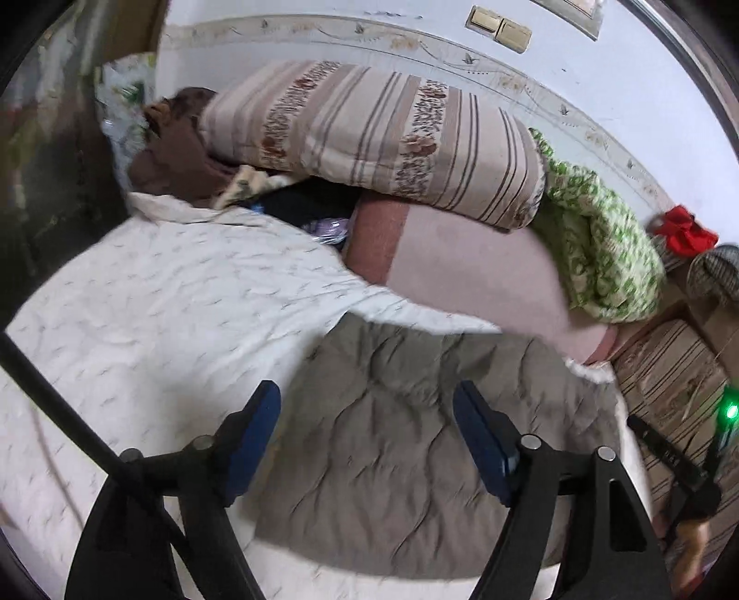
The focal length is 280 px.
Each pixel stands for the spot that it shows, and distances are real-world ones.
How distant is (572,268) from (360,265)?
0.488 meters

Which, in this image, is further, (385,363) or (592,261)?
(592,261)

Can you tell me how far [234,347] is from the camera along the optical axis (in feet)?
1.198

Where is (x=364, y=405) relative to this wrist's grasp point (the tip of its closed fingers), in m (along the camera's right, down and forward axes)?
(-0.004, 0.060, 0.138)

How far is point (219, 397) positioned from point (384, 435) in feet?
0.679

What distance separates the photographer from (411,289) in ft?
1.929

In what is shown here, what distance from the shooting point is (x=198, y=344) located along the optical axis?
1.144 feet

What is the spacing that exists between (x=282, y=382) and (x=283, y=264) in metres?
0.243

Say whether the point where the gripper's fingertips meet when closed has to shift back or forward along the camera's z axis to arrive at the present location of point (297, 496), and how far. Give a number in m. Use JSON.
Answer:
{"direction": "forward", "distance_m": 0.061}

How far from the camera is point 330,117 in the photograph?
45.0 cm

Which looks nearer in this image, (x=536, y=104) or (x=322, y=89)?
(x=322, y=89)

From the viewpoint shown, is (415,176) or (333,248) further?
(333,248)

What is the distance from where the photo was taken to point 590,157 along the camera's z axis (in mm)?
555

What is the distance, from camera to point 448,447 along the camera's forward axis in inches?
9.90

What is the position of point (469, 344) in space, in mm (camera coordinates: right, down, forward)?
(129, 44, 345)

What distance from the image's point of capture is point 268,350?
1.255ft

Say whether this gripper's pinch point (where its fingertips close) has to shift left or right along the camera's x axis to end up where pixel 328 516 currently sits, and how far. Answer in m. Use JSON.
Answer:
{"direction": "left", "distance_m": 0.033}

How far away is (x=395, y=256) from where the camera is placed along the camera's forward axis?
1.850 ft

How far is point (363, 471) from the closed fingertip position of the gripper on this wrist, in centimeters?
13.6

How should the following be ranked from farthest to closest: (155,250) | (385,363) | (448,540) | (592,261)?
(592,261) → (155,250) → (385,363) → (448,540)

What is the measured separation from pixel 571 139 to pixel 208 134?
36.81 inches

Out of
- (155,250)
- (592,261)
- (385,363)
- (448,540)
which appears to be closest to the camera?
(448,540)

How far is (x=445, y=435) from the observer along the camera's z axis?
0.259 meters

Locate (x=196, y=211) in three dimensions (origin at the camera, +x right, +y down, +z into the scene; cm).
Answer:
(-35.3, -20.2, 48.7)

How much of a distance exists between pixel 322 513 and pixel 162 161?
700 millimetres

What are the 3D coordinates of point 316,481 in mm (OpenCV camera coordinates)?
(-43, 143, 204)

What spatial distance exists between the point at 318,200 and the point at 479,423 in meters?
0.611
